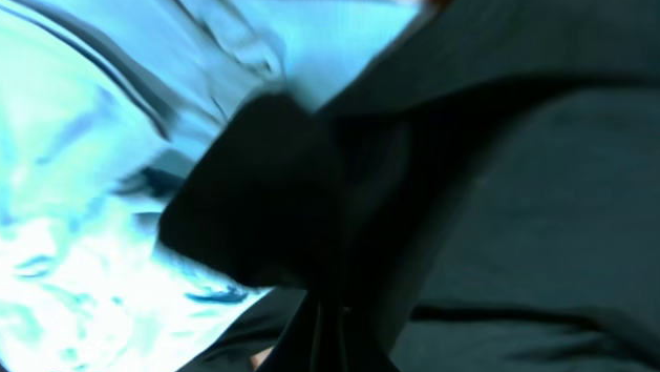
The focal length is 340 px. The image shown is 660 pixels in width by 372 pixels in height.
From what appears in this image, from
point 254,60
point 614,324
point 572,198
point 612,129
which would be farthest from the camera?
point 614,324

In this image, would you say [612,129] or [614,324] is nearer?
[612,129]

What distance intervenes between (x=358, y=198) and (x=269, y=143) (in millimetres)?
63

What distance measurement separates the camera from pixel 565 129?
197mm

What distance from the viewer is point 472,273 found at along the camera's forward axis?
24.3 centimetres

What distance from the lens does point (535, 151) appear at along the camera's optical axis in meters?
0.20

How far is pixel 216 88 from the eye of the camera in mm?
158

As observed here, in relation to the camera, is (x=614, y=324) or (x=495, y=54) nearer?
(x=495, y=54)

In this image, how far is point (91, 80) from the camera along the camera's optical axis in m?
0.16

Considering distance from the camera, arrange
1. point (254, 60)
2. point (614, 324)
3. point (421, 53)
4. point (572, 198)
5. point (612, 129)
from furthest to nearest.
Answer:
point (614, 324) → point (572, 198) → point (612, 129) → point (421, 53) → point (254, 60)

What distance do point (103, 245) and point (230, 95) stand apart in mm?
117

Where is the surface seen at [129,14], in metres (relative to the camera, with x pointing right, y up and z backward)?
(-0.087, 0.075, -0.146)

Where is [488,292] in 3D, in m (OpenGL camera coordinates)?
(0.117, -0.079, -0.250)

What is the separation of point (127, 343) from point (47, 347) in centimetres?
5.9

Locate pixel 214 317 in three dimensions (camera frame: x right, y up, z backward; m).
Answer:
(-0.082, -0.093, -0.241)

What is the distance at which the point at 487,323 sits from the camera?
261mm

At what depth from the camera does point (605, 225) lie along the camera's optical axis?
22.8 cm

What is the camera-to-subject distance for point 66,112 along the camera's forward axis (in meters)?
0.17

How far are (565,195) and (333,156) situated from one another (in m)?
0.15

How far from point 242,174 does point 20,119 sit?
11.7 centimetres

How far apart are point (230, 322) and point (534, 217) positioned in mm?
224

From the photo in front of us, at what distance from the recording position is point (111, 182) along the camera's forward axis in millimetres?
172

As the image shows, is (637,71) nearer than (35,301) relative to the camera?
Yes
